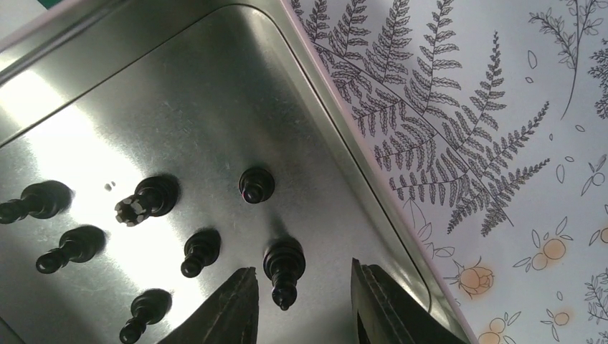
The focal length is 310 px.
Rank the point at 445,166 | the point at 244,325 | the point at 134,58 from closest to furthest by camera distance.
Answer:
the point at 244,325 → the point at 134,58 → the point at 445,166

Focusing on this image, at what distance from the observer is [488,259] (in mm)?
161

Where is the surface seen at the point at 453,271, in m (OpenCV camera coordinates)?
(0.078, 0.051, 0.161)

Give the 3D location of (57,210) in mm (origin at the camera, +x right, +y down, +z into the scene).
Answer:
(-107, 15, 131)

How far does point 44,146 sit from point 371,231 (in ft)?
0.496

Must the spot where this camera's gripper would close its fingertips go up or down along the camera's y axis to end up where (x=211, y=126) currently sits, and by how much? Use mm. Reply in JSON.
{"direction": "up", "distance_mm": 55}

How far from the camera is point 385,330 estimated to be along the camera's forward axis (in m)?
0.067

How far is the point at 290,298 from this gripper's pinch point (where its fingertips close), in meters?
0.040

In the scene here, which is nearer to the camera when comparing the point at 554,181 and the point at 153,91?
the point at 153,91

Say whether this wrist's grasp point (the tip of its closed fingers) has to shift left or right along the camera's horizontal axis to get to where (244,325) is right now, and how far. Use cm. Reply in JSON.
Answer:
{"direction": "left", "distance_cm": 1.8}

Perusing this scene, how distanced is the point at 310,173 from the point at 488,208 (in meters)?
0.094

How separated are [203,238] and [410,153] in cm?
10.4

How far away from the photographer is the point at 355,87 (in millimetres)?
141

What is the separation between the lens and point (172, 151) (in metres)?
0.135

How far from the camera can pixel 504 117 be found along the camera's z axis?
0.148 meters

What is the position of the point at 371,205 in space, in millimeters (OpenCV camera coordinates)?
(31, 15, 147)

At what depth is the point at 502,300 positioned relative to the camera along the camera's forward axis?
166 millimetres

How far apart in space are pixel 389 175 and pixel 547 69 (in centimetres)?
9.0

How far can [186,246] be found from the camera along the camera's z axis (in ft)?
0.452

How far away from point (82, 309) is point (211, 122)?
0.356 feet

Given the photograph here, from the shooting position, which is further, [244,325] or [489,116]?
[489,116]

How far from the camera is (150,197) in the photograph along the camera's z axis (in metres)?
0.125

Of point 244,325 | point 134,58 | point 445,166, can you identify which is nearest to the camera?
point 244,325

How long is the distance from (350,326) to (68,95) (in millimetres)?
169

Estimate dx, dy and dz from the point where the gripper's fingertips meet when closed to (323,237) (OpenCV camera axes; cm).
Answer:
(0.7, -0.4, 5.3)

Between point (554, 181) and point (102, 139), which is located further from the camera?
point (554, 181)

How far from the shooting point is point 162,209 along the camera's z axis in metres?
0.131
